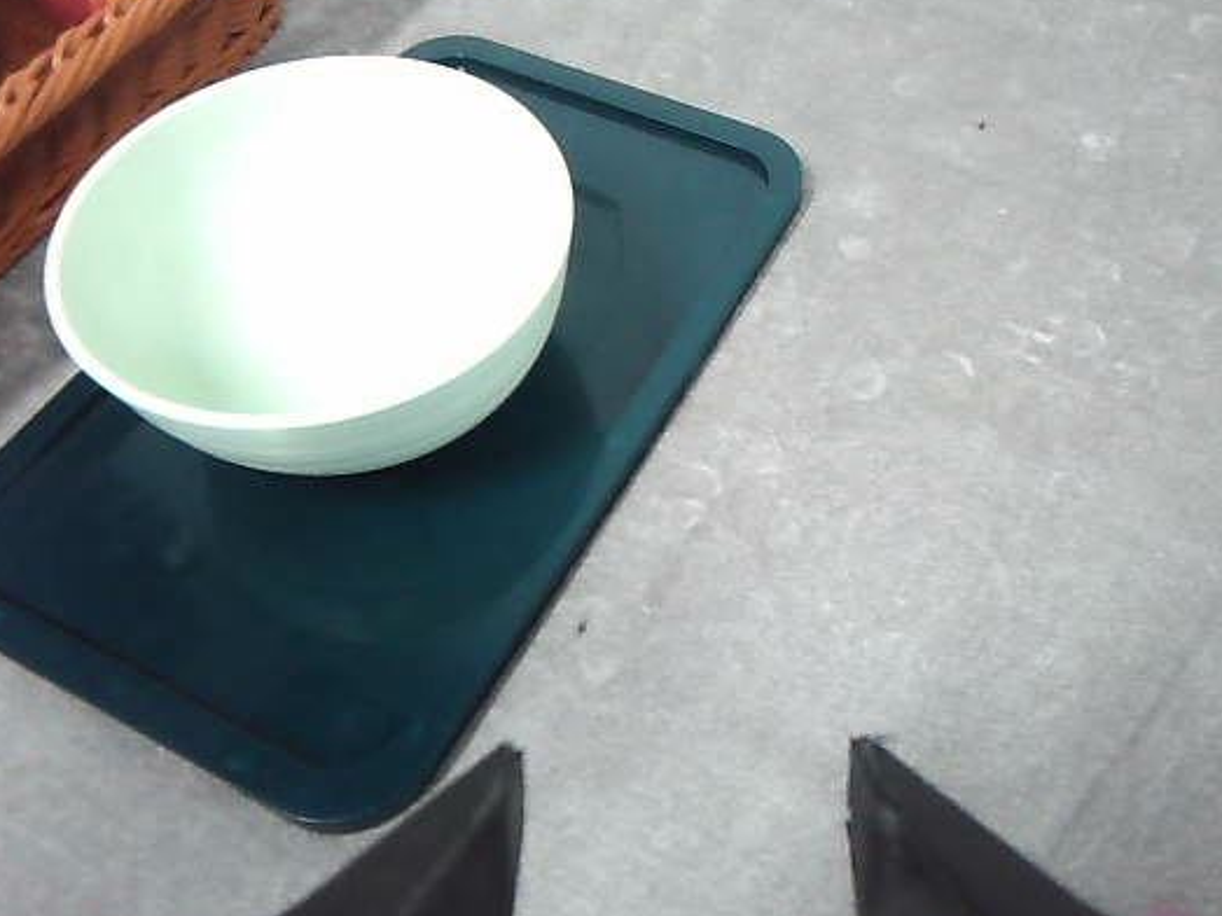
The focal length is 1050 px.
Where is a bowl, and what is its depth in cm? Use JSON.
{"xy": [311, 267], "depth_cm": 31.8}
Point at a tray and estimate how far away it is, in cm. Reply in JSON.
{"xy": [311, 636], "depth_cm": 27.7}
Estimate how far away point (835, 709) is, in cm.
27.0
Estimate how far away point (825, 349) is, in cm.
33.0
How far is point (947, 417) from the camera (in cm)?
31.6
